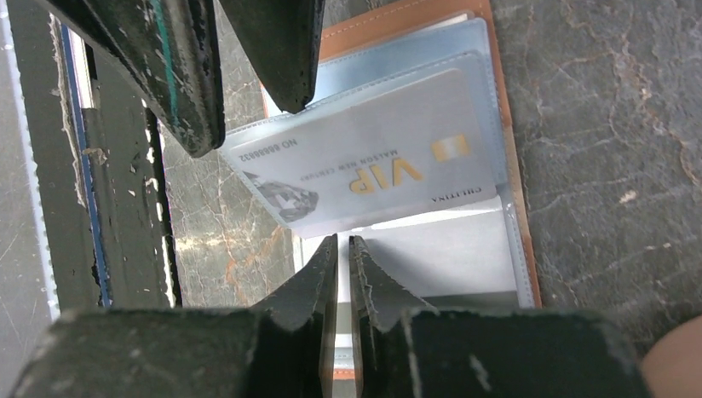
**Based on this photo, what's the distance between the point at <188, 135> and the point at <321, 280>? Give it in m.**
~0.049 m

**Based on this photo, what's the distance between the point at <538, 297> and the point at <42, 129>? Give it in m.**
~0.318 m

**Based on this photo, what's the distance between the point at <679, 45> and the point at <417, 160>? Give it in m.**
~0.094 m

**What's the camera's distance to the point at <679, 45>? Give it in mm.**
~122 mm

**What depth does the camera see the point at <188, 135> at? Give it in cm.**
~9.0 cm

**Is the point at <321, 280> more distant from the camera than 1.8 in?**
yes

